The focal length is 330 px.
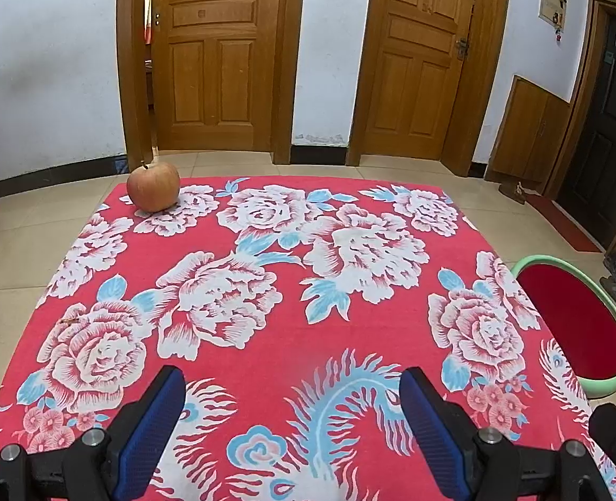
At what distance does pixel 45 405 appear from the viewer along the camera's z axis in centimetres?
16.7

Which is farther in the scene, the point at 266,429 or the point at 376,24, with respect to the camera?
the point at 376,24

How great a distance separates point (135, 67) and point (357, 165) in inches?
58.18

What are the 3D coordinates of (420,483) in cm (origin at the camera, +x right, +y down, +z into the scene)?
(7.7, 15.1, 16.6)

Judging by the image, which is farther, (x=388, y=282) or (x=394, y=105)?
(x=394, y=105)

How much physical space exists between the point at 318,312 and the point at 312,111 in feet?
5.66

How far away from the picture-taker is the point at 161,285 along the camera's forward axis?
29.0cm

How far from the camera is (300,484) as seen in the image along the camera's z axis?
162 millimetres

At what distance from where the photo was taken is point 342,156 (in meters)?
1.99

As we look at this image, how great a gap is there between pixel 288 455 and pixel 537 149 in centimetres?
289.3

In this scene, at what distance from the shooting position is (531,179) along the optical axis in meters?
2.29

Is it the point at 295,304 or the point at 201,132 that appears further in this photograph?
the point at 201,132

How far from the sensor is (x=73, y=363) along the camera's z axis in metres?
0.20

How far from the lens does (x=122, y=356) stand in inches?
8.65

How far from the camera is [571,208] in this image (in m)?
2.15

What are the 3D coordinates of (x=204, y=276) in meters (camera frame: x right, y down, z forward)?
(-0.101, 0.024, 0.306)

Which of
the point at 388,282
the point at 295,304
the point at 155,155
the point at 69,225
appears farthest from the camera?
the point at 155,155

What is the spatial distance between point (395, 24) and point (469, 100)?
0.75 m

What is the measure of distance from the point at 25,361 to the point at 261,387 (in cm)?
21.6

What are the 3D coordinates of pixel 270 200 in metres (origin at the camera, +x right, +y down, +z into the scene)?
(-0.051, -0.068, 0.438)

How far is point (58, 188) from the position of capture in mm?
1578

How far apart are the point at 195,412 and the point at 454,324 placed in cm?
24.2

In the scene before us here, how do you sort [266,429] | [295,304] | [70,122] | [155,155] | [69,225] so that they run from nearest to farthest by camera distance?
[266,429] → [295,304] → [69,225] → [70,122] → [155,155]
